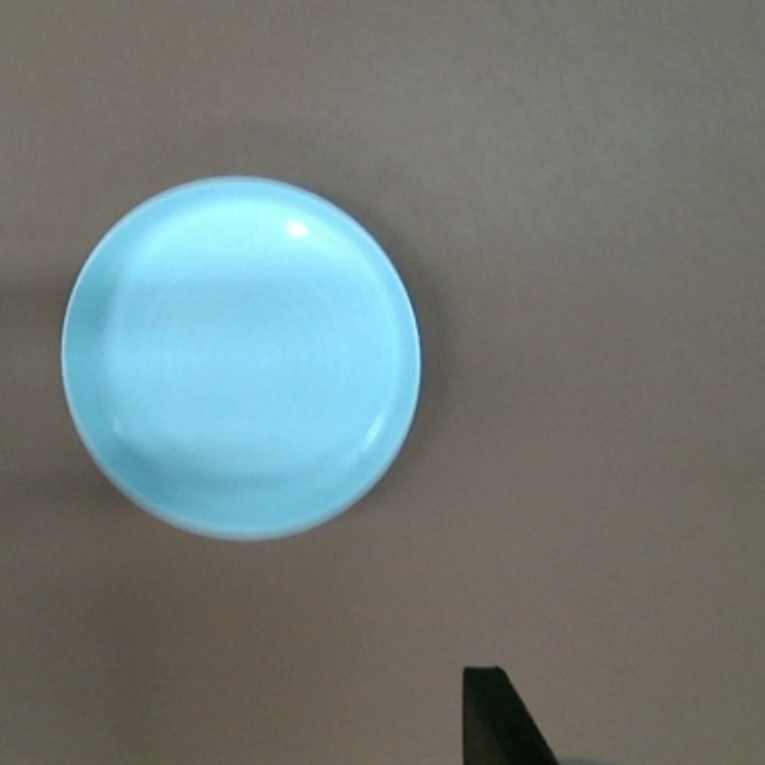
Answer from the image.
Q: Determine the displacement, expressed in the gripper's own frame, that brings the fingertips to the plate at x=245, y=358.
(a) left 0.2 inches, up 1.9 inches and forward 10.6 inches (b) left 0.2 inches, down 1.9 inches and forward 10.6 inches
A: (a) left 0.2 inches, up 1.9 inches and forward 10.6 inches
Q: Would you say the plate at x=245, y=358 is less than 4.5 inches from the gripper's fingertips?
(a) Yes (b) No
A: (b) No
